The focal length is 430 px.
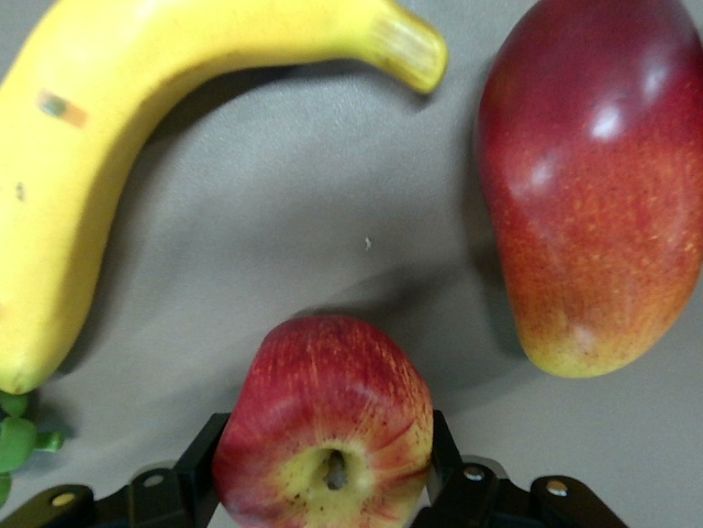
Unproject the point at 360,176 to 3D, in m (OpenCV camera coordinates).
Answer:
(0.002, -0.034, 0.157)

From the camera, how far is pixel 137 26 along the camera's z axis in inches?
4.33

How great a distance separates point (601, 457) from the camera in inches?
7.65

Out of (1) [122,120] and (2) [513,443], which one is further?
(2) [513,443]

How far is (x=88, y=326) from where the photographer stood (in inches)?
6.60

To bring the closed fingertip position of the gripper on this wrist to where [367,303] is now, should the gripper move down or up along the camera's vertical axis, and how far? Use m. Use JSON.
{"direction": "up", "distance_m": 0.049}

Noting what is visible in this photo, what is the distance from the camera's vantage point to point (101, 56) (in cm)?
11.1

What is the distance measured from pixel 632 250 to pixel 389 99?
0.09 metres

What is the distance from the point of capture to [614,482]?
0.20 m

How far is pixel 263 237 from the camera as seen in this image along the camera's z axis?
16.2 cm

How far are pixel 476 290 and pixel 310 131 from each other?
0.09 meters

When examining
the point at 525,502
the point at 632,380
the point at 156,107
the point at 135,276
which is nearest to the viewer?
the point at 525,502

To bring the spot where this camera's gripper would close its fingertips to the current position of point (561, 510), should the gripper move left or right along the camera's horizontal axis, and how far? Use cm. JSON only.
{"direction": "right", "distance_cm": 5.7}

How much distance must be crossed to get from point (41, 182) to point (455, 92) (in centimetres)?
13.3

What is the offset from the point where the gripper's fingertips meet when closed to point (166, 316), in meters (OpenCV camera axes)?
(-0.064, -0.043, 0.004)

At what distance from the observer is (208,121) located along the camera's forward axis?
0.15 metres

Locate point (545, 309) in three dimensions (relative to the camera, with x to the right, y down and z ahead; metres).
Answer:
(0.059, 0.013, 0.131)

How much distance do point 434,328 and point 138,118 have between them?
12.8 centimetres

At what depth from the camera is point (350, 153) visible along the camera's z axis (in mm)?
155

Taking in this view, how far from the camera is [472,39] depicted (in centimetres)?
14.7

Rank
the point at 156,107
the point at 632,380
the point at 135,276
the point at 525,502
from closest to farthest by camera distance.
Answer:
the point at 525,502, the point at 156,107, the point at 135,276, the point at 632,380

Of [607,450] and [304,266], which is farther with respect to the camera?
[607,450]

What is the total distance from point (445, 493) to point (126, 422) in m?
0.14

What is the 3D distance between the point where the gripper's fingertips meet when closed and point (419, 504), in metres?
0.06

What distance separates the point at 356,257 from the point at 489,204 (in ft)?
0.18

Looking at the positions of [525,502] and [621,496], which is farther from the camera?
[621,496]

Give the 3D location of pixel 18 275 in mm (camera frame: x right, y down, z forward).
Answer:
(-101, 2, 126)
